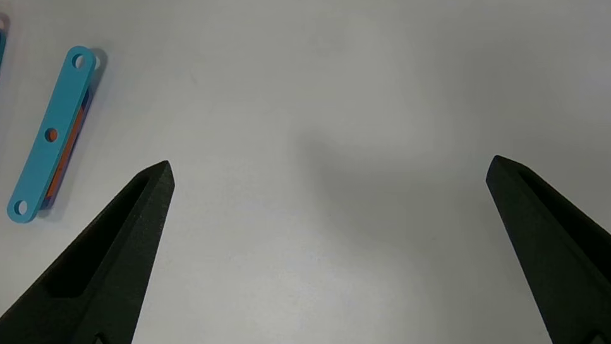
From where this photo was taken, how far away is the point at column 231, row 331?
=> 0.237 m
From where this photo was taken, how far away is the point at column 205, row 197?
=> 0.249 m
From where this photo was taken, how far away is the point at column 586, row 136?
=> 0.219 m
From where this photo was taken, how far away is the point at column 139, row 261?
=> 0.097 m
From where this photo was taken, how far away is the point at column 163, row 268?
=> 0.248 m
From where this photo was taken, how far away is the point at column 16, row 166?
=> 0.273 m
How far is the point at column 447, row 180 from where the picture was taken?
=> 0.227 m
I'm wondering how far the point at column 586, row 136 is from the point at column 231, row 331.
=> 0.223 m
